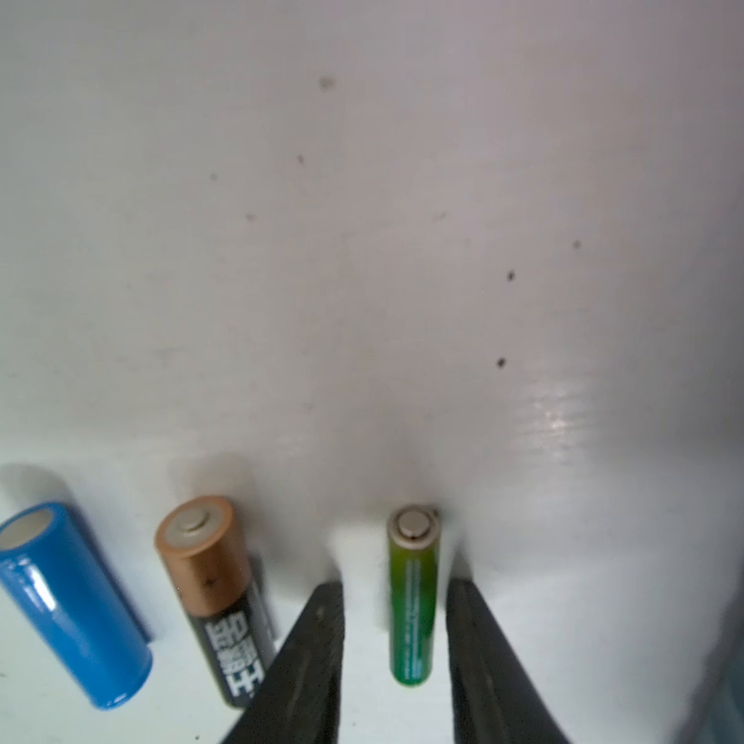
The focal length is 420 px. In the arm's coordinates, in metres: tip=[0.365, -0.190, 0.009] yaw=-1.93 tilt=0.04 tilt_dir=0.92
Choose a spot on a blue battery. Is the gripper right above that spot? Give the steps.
Blue battery: at (67, 604)
Where the gripper would land: (400, 603)
Offset right in the picture ≈ -0.068 m
Offset up in the picture ≈ 0.010 m
Picture right, in the arm's axes = (cos(yaw), sin(yaw)) = (cos(-1.93), sin(-1.93)) = (-0.352, -0.936)
Picture up, in the arm's axes = (-sin(yaw), cos(yaw)) = (0.936, -0.352)
Move = offset right × picture right + offset up × picture up = -0.068 × (-0.352, -0.936) + 0.010 × (0.936, -0.352) = (0.033, 0.060) m
Target = tip + move = (0.365, -0.190) + (0.033, 0.060) = (0.398, -0.130) m
Length of the move = √(0.033² + 0.060²) = 0.068 m
Lined up (within 0.02 m)? 0.068 ≥ 0.02, so no
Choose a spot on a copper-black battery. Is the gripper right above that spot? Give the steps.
Copper-black battery: at (216, 593)
Where the gripper would land: (400, 603)
Offset right in the picture ≈ -0.034 m
Offset up in the picture ≈ 0.017 m
Picture right, in the arm's axes = (cos(yaw), sin(yaw)) = (cos(-1.93), sin(-1.93)) = (-0.352, -0.936)
Picture up, in the arm's axes = (-sin(yaw), cos(yaw)) = (0.936, -0.352)
Move = offset right × picture right + offset up × picture up = -0.034 × (-0.352, -0.936) + 0.017 × (0.936, -0.352) = (0.028, 0.026) m
Target = tip + move = (0.365, -0.190) + (0.028, 0.026) = (0.393, -0.164) m
Length of the move = √(0.028² + 0.026²) = 0.038 m
Lined up (within 0.02 m)? 0.038 ≥ 0.02, so no
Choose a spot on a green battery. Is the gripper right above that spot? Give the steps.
Green battery: at (414, 593)
Where the gripper would land: (400, 603)
Offset right in the picture ≈ 0.003 m
Offset up in the picture ≈ 0.016 m
Picture right, in the arm's axes = (cos(yaw), sin(yaw)) = (cos(-1.93), sin(-1.93)) = (-0.352, -0.936)
Picture up, in the arm's axes = (-sin(yaw), cos(yaw)) = (0.936, -0.352)
Move = offset right × picture right + offset up × picture up = 0.003 × (-0.352, -0.936) + 0.016 × (0.936, -0.352) = (0.014, -0.008) m
Target = tip + move = (0.365, -0.190) + (0.014, -0.008) = (0.379, -0.198) m
Length of the move = √(0.014² + (-0.008)²) = 0.016 m
Lined up (within 0.02 m)? 0.016 < 0.02, so yes
